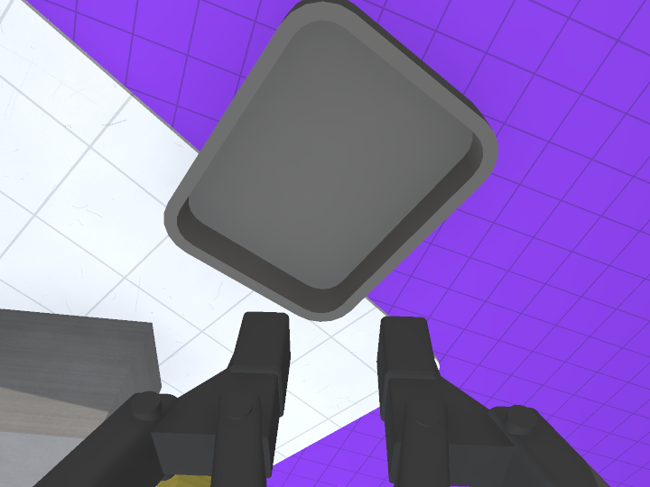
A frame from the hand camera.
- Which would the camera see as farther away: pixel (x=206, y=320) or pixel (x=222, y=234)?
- Pixel (x=206, y=320)
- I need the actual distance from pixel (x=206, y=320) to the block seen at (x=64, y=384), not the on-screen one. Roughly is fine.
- 7cm
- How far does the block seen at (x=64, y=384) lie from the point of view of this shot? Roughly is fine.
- 21cm
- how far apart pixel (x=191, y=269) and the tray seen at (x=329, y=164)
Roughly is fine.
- 8cm
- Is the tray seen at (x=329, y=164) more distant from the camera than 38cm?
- No
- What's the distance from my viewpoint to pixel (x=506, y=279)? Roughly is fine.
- 22cm
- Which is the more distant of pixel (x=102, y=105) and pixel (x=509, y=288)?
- Pixel (x=509, y=288)
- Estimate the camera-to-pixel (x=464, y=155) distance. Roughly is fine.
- 18cm
